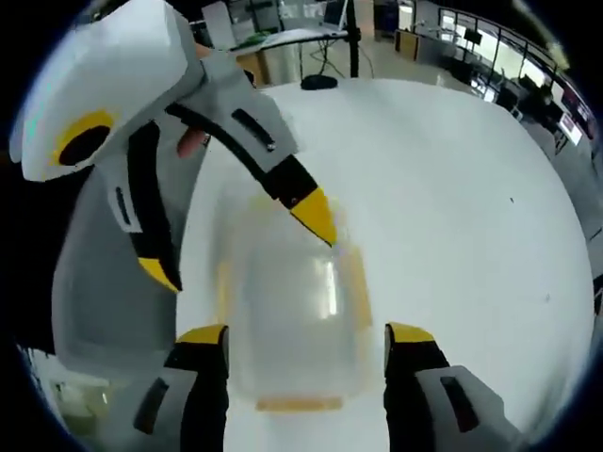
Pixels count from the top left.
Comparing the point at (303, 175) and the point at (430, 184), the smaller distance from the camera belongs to the point at (303, 175).
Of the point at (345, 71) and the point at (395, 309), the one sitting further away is the point at (345, 71).
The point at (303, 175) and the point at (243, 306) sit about 178mm from each other.
